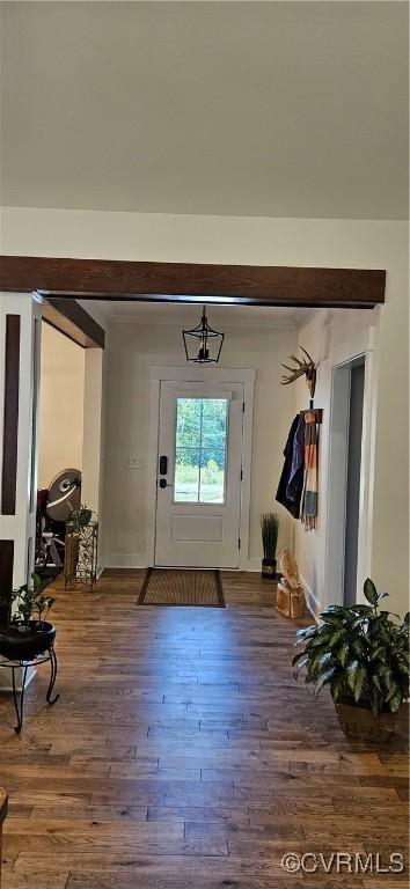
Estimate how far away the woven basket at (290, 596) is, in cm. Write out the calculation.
Endpoints: (283, 578), (283, 616)
Actual size ≈ 29.1 cm
Apparent size = 616 − 578 = 38 px
Focal length ≈ 630 px
Distance from the camera = focal length × actual size ÷ apparent size = 630 × 29.1 ÷ 38 = 482.4 cm
